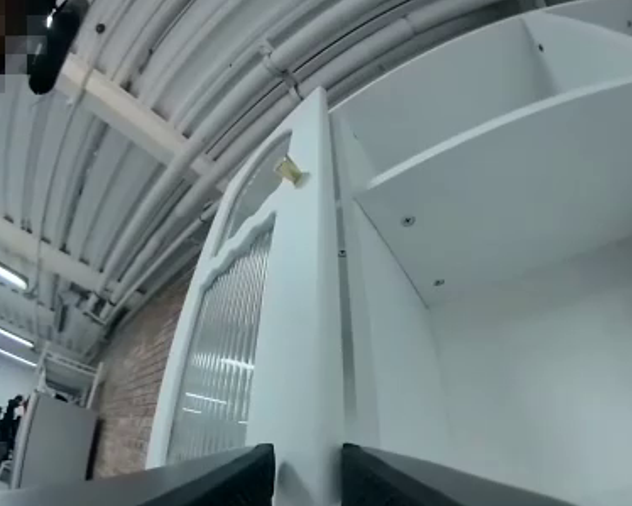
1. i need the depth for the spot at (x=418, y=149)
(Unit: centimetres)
About 51.5 centimetres
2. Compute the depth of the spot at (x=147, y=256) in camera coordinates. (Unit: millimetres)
About 1576 millimetres
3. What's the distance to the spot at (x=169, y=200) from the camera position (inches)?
About 54.0 inches
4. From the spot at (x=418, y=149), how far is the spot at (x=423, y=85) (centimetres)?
About 12.7 centimetres
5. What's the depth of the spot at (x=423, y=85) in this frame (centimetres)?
About 43.2 centimetres
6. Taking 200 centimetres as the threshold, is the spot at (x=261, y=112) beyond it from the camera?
No
